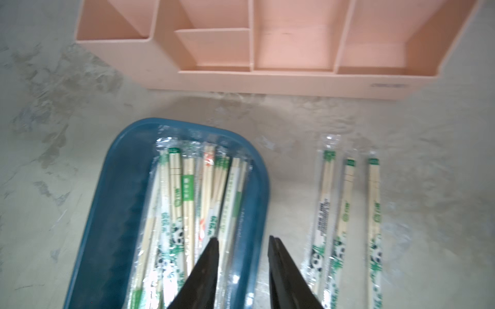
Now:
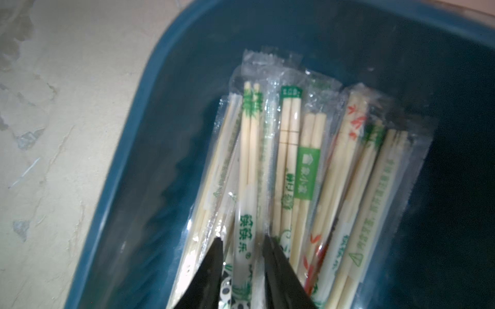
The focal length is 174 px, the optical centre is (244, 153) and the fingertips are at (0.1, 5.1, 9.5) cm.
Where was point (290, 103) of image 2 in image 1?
[173, 155]
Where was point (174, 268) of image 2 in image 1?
[136, 259]
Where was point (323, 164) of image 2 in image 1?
[198, 181]
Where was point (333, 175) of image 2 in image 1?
[203, 186]
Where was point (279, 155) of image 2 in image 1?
[171, 181]
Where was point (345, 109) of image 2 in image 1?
[204, 153]
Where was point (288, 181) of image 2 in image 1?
[176, 192]
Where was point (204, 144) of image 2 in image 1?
[147, 183]
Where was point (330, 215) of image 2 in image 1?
[206, 207]
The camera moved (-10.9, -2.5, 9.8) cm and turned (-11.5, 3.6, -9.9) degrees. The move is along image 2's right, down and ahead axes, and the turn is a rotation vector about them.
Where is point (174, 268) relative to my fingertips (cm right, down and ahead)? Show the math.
In image 1: (136, 259)
Lens distortion: small
Without the rotation = (136, 259) rotated by (11.5, -3.6, 9.9) degrees = (117, 200)
Disparity in y = 200 - 268 = -68 px
Pixels from centre = 200 - 153 = 47 px
Depth = (focal length * move down - pixels from centre * move ahead) / disparity = (174 * (-2.5) - 47 * 9.8) / (-68) = (-435 - 460.6) / (-68) = -895.6 / (-68) = 13.2 cm
Right of the camera ~ -5.3 cm
Down from the camera ~ 8.2 cm
From the fingertips = (right, down, depth) - fingertips = (-5.3, 8.2, 13.2) - (0.1, 5.1, 9.5) = (-5.4, 3.1, 3.7) cm
Between the fingers? no
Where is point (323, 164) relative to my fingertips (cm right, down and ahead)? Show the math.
In image 1: (198, 181)
Lens distortion: small
Without the rotation = (198, 181) rotated by (11.5, -3.6, 9.9) degrees = (185, 137)
Disparity in x = 185 - 323 = -138 px
Pixels from centre = 185 - 244 = -59 px
Depth = (focal length * move right - pixels from centre * move ahead) / disparity = (174 * (-10.9) - (-59) * 9.8) / (-138) = (-1896.6 - (-578.2)) / (-138) = -1318.4 / (-138) = 9.6 cm
Right of the camera = (x - centre x) * depth / focal length = (323 - 244) * 9.6 / 174 = 4.4 cm
Down from the camera = (y - centre y) * depth / focal length = (164 - 153) * 9.6 / 174 = 0.6 cm
From the fingertips = (right, down, depth) - fingertips = (4.4, 0.6, 9.6) - (0.1, 5.1, 9.5) = (4.3, -4.5, 0.1) cm
Between the fingers? no
